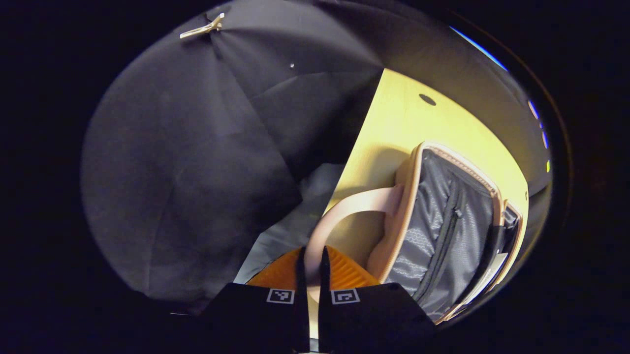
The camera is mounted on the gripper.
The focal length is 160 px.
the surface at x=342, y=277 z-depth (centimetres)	9
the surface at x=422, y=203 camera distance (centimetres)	15
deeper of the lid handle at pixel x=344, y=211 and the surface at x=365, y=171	surface at x=365, y=171
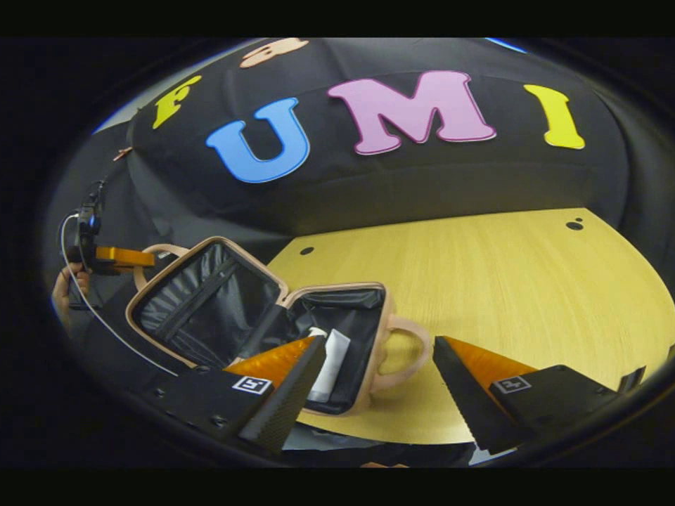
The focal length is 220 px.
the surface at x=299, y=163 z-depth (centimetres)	58
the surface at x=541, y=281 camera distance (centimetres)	27
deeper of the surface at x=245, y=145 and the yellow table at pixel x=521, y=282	surface at x=245, y=145
